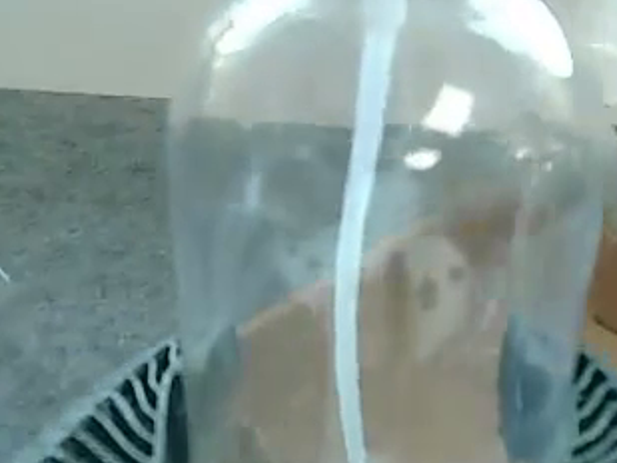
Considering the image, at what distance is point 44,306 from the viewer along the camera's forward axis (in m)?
0.355

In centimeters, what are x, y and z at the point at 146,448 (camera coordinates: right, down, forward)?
(-1.7, 2.3, 10.0)

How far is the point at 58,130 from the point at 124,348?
0.541 feet

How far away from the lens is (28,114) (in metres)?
0.471

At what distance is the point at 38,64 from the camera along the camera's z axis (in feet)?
1.594

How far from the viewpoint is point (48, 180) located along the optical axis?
423 millimetres

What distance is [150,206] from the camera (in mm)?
408

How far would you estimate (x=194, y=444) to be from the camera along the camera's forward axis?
112mm

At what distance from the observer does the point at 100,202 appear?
41.0 cm

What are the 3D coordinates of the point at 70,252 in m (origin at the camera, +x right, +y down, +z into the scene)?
(-0.099, 0.008, 0.382)

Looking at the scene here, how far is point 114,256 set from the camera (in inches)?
14.94

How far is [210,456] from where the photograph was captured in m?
0.112

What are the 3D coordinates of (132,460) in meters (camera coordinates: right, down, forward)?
(-0.018, 0.024, 0.097)
